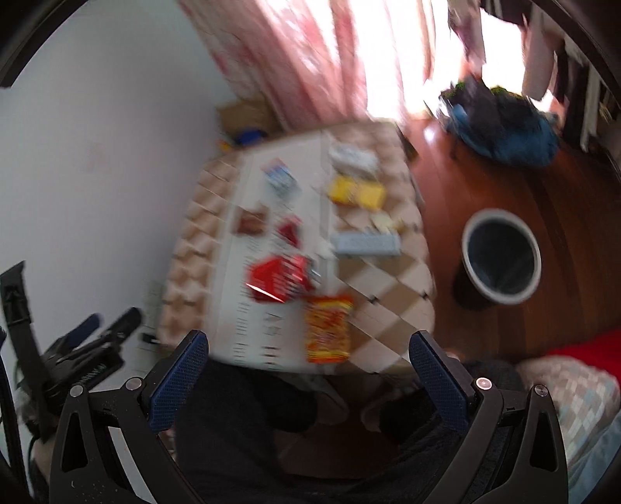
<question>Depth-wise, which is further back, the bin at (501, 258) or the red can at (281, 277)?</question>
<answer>The bin</answer>
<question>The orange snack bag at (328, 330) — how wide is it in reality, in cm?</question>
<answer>6.2 cm</answer>
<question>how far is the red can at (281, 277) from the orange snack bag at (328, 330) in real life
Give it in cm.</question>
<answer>10.8 cm</answer>
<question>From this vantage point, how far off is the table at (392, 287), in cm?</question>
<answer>35.8 cm</answer>
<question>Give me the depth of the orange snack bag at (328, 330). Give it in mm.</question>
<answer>342 mm</answer>
